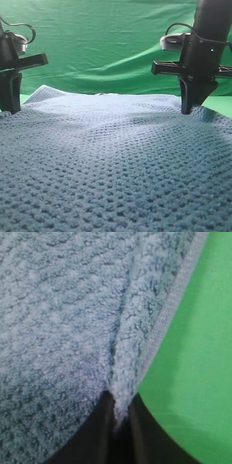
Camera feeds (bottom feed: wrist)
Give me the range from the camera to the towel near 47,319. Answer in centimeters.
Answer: I'd say 15.0 cm.
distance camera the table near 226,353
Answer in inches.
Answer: Close to 5.3 in.
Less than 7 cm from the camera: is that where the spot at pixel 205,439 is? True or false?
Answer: false
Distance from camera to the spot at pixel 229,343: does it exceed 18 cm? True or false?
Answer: false
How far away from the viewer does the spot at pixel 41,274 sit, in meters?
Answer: Somewhere near 0.150 m.
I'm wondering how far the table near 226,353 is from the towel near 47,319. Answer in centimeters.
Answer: About 8.8 cm.
